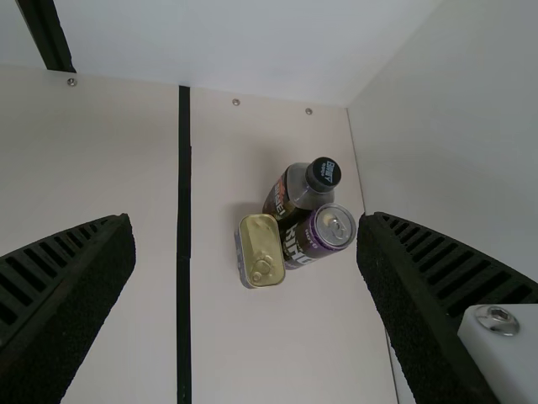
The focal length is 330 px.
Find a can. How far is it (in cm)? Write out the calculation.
Position in the image: (328, 231)
Edges: (308, 216), (325, 256)
Apparent size = sqrt((325 - 308)^2 + (256 - 216)^2) = 43 px
Real size: about 5.1 cm
Depth = focal length * real size / apparent size = 330 * 5.1 / 43 = 39.1 cm
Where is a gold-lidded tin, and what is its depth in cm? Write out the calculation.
Position in the image: (261, 260)
Edges: (253, 215), (264, 286)
Apparent size = sqrt((264 - 253)^2 + (286 - 215)^2) = 72 px
Real size: about 9.8 cm
Depth = focal length * real size / apparent size = 330 * 9.8 / 72 = 44.9 cm
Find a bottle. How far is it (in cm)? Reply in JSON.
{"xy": [305, 187], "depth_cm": 40.4}
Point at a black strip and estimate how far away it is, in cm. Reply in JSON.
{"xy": [39, 14], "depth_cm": 41.2}
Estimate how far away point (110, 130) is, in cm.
49.3
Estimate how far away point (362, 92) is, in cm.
60.8
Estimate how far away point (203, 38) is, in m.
0.469
